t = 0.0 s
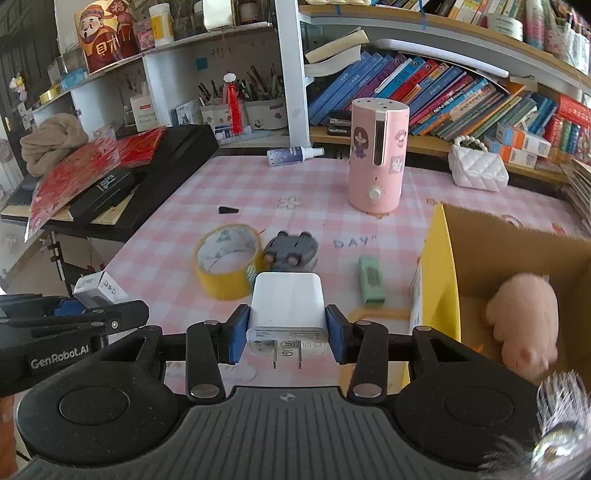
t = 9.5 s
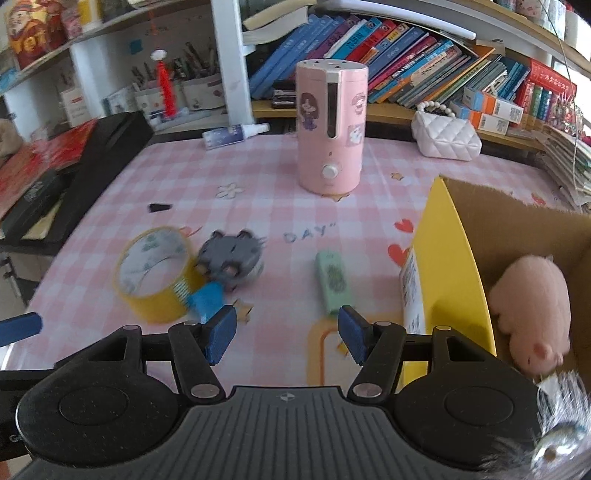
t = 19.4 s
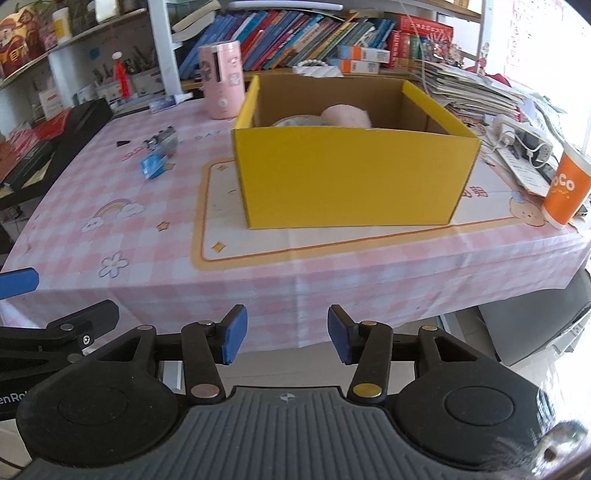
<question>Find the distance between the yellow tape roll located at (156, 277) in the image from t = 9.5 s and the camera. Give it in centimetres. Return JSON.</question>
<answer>{"answer_cm": 27.2}</answer>
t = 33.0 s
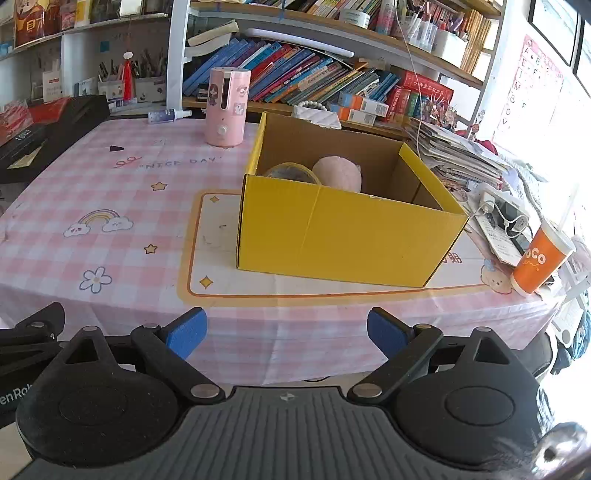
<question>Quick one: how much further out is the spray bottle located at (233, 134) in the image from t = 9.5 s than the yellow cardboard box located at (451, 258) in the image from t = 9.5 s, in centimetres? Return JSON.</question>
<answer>{"answer_cm": 31.3}</answer>
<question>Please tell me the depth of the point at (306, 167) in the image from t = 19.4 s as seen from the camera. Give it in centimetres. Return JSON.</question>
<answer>{"answer_cm": 23.9}</answer>
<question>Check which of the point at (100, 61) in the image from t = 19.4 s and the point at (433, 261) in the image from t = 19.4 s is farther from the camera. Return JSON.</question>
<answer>{"answer": "point at (100, 61) in the image from t = 19.4 s"}</answer>
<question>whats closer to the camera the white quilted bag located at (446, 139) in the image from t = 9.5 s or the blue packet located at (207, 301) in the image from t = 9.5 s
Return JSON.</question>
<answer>{"answer": "blue packet"}</answer>
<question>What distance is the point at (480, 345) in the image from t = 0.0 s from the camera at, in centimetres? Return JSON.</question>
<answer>{"answer_cm": 22.6}</answer>
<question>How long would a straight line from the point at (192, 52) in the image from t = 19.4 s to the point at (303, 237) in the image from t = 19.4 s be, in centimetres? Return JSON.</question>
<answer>{"answer_cm": 69.5}</answer>
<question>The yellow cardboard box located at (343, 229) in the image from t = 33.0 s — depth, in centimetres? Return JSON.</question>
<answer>{"answer_cm": 26.3}</answer>
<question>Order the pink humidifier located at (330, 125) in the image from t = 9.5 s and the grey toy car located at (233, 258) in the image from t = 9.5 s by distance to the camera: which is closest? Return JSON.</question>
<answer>{"answer": "grey toy car"}</answer>
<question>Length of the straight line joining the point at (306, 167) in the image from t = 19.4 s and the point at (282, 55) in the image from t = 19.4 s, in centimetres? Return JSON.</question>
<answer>{"answer_cm": 63.4}</answer>
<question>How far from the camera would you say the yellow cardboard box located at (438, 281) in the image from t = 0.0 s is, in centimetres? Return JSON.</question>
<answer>{"answer_cm": 18.6}</answer>
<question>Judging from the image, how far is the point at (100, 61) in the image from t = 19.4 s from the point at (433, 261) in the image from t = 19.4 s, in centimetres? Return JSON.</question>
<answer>{"answer_cm": 119.7}</answer>
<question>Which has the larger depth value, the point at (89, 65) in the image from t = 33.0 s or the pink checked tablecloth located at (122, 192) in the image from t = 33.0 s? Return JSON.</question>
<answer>{"answer": "point at (89, 65) in the image from t = 33.0 s"}</answer>
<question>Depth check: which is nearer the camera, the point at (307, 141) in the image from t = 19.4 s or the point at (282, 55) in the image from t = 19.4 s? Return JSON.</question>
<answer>{"answer": "point at (307, 141) in the image from t = 19.4 s"}</answer>
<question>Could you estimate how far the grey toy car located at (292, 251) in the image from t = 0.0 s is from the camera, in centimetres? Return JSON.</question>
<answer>{"answer_cm": 29.6}</answer>
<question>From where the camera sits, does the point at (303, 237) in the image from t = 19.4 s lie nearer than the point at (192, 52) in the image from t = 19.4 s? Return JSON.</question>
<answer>{"answer": true}</answer>
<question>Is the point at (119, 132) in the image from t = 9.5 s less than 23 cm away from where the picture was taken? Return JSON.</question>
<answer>{"answer": false}</answer>
